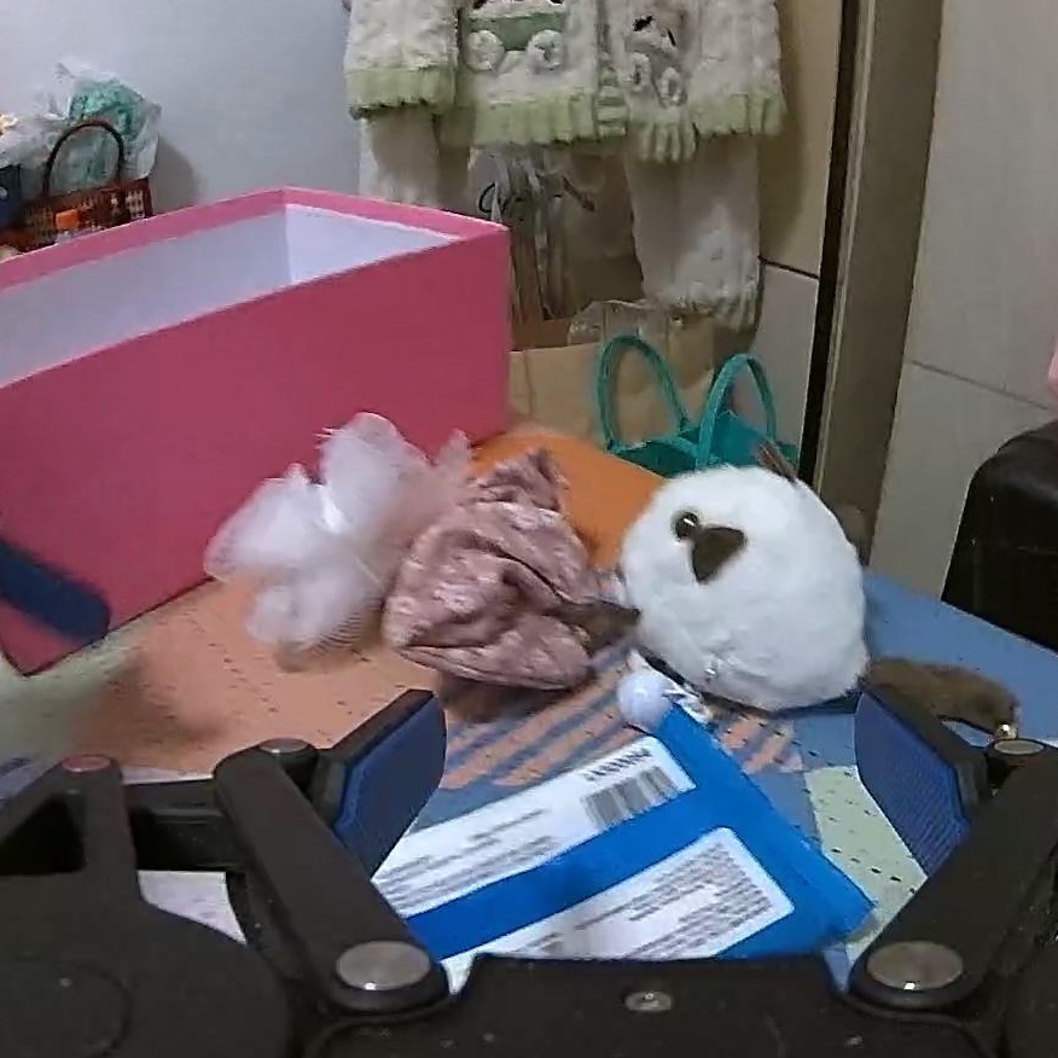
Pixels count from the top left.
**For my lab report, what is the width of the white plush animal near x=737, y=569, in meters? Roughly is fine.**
Width-wise, the white plush animal near x=737, y=569 comes in at 0.07 meters.

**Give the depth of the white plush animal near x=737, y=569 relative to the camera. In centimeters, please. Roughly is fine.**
The estimated depth of the white plush animal near x=737, y=569 from the camera is 27 centimeters.

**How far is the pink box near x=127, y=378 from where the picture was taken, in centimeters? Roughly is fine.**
In camera coordinates, the pink box near x=127, y=378 has a depth of 28 centimeters.

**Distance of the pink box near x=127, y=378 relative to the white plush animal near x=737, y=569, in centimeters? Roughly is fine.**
Going straight from the white plush animal near x=737, y=569 to the pink box near x=127, y=378 covers 22 centimeters.

